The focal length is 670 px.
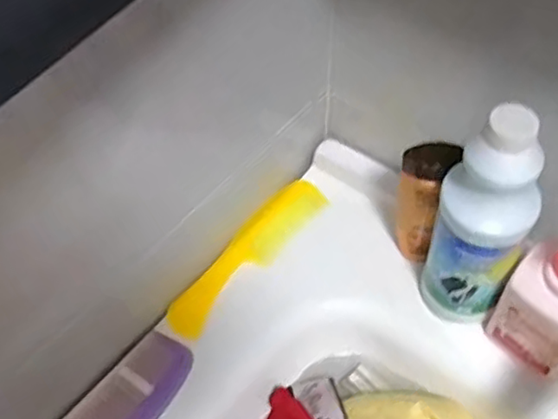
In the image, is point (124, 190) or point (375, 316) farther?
point (375, 316)

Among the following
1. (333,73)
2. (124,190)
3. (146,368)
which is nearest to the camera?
(124,190)

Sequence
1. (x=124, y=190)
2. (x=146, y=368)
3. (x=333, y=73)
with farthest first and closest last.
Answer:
(x=333, y=73)
(x=146, y=368)
(x=124, y=190)

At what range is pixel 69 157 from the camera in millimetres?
375

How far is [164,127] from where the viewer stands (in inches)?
17.06

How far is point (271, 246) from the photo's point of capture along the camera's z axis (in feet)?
1.867

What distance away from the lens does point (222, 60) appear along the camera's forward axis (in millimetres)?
452

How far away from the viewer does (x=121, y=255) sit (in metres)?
0.456

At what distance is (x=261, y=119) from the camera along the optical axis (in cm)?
52.2

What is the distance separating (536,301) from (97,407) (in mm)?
319

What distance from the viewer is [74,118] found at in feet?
1.182

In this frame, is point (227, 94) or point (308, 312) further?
point (308, 312)

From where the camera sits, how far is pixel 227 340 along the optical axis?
20.57 inches

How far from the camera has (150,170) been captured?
1.455 feet

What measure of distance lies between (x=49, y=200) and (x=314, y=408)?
10.08 inches

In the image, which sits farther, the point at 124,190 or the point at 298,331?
the point at 298,331

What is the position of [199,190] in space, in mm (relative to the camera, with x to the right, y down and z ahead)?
(-58, -14, 494)

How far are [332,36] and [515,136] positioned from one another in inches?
8.02

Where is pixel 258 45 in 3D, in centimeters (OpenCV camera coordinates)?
(-1.5, -11.7, 47.6)

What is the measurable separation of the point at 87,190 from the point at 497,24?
1.134 ft

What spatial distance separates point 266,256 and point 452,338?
0.168 m

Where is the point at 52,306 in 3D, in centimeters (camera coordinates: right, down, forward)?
(-14.5, 6.2, 43.5)

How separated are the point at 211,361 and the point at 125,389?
0.066 meters
